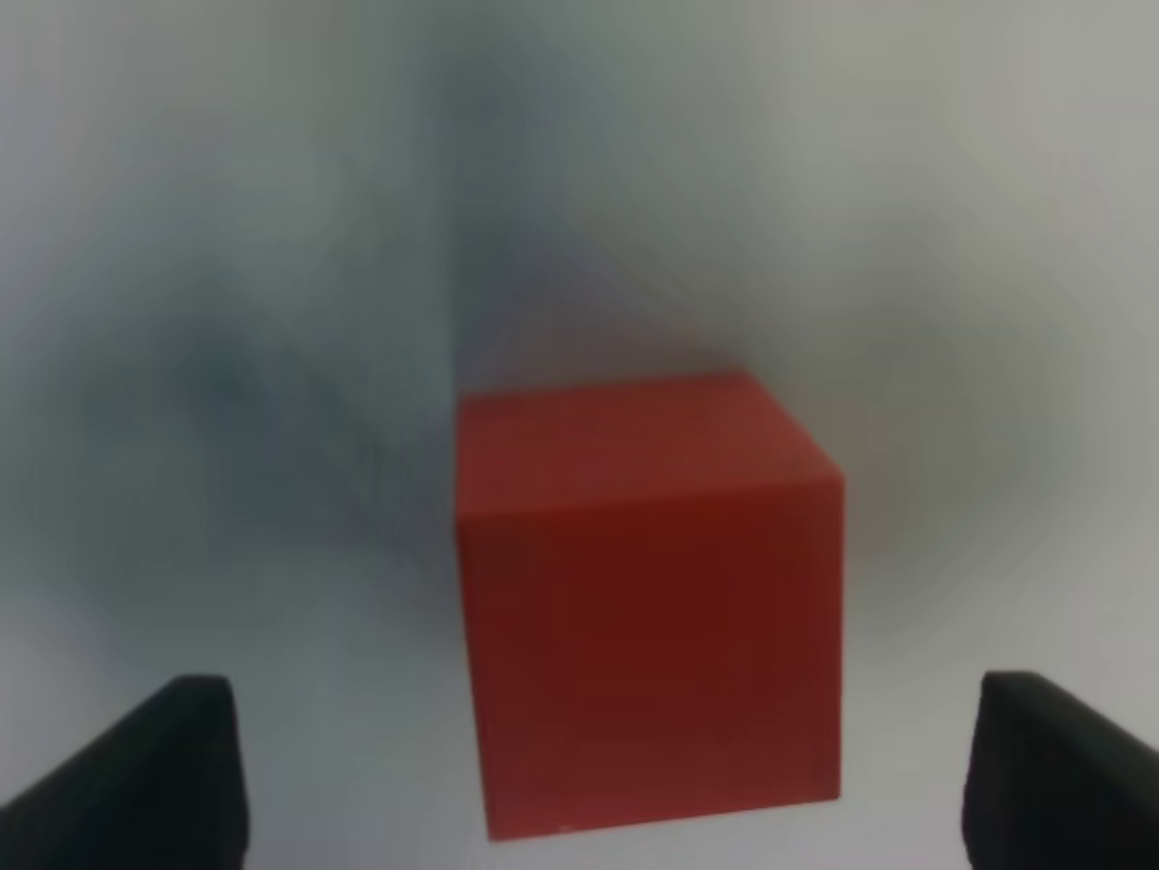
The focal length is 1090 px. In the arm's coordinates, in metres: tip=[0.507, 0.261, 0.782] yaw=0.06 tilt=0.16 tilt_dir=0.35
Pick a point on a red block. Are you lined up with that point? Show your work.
Red block: at (651, 599)
Going straight down, the gripper lands at: (619, 709)
Error right in the picture ≈ 0.003 m
Error up in the picture ≈ 0.016 m
Picture right, in the arm's axes = (cos(yaw), sin(yaw)) = (cos(0.06), sin(0.06)) = (0.998, 0.060)
Picture up, in the arm's axes = (-sin(yaw), cos(yaw)) = (-0.060, 0.998)
Move = error right × picture right + error up × picture up = 0.003 × (0.998, 0.060) + 0.016 × (-0.060, 0.998) = (0.002, 0.016) m
Goal = tip + move = (0.507, 0.261) + (0.002, 0.016) = (0.509, 0.277) m
Length of the move = √(0.002² + 0.016²) = 0.016 m
Lined up (within 0.02 m)? 0.016 < 0.02, so yes
